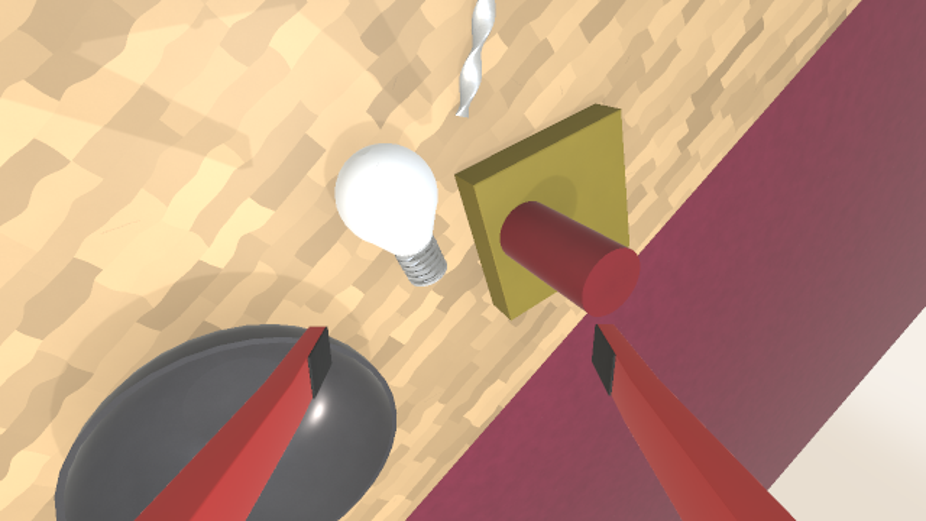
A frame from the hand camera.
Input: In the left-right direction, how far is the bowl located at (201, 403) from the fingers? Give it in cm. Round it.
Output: Roughly 15 centimeters left for the bowl located at (201, 403).
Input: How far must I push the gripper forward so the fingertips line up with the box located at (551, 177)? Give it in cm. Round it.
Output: About 18 centimeters.
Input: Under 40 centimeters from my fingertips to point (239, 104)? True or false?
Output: True
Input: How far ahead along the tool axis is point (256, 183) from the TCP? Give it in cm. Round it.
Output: 11 centimeters from the fingertips.
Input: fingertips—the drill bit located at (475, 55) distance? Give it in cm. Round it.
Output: The drill bit located at (475, 55) is 18 centimeters away.
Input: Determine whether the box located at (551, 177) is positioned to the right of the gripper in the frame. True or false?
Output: True
